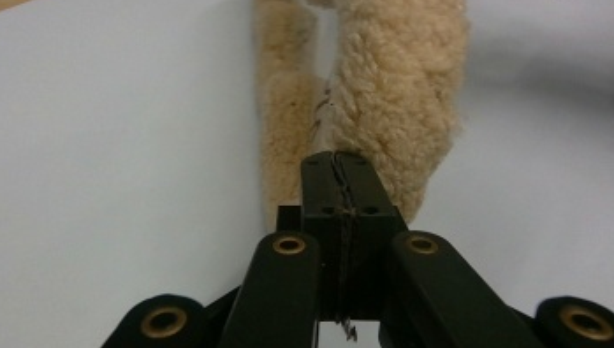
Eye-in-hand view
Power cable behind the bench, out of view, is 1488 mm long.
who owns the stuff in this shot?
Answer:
Can't tell who owns it from the photo.
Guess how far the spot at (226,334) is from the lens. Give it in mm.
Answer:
The spot at (226,334) is at a depth of 53 millimetres.
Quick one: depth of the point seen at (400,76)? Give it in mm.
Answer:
The point seen at (400,76) appears at a camera distance of 117 millimetres.
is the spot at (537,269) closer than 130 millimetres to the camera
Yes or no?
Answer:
No.
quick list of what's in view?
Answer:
black gripper, fuzzy tan object, white surface
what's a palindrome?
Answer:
It's a word or phrase that reads the same forwards and backwards, like "level".
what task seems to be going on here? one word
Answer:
grasping
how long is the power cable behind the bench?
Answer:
1488 mm
